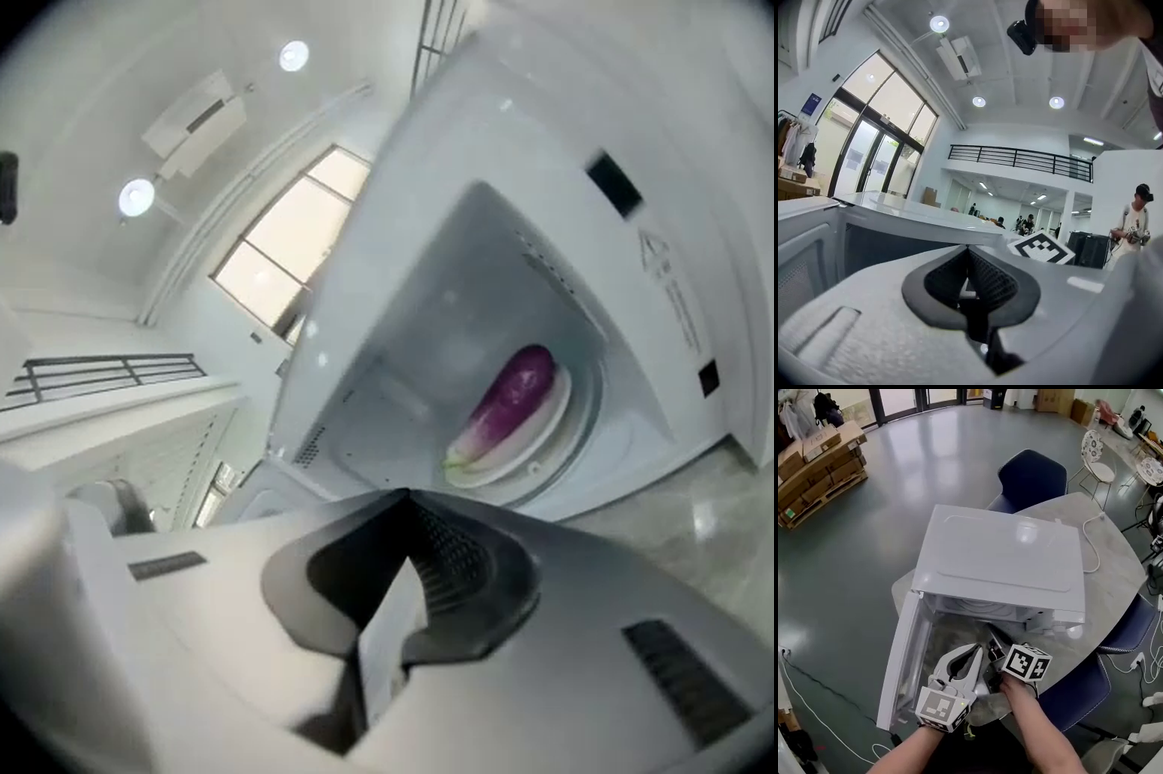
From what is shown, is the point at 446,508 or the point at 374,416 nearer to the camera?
the point at 446,508

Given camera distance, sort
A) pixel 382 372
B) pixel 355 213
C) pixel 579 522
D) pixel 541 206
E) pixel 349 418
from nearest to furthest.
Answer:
pixel 541 206
pixel 355 213
pixel 579 522
pixel 349 418
pixel 382 372

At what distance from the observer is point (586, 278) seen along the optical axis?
0.203 ft

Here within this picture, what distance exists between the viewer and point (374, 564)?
8.3 cm

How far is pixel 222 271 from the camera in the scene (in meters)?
3.17

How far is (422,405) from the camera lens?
0.43 m

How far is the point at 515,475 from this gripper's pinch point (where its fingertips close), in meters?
0.14

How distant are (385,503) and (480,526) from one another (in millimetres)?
39

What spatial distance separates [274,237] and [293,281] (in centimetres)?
85.2

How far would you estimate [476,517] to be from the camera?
7.3cm

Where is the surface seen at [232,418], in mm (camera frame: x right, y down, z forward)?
(-2503, 499, 3376)

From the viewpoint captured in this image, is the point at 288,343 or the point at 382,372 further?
the point at 288,343

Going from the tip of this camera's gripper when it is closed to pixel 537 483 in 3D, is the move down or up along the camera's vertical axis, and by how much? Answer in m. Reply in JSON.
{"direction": "down", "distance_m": 0.033}

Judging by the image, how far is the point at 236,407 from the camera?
10.780 ft

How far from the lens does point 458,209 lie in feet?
0.22

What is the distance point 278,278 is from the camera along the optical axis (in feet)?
11.02

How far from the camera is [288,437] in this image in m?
0.21

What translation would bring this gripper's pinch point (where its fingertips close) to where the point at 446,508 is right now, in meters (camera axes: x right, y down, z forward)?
(0.017, -0.002, -0.024)

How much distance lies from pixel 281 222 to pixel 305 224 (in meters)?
0.42

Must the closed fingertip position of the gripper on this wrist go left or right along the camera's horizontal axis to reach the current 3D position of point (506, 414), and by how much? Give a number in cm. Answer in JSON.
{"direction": "right", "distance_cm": 11.0}

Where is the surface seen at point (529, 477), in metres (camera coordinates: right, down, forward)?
(0.125, 0.083, 0.172)

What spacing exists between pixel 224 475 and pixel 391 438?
4.34 metres

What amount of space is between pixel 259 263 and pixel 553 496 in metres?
4.35

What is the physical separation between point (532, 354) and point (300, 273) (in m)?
3.98

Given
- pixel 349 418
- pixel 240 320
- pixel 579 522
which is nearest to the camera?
pixel 579 522

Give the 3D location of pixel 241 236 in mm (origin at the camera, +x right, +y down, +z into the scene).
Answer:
(-2453, -2450, 3108)

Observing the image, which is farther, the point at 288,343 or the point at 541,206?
the point at 288,343
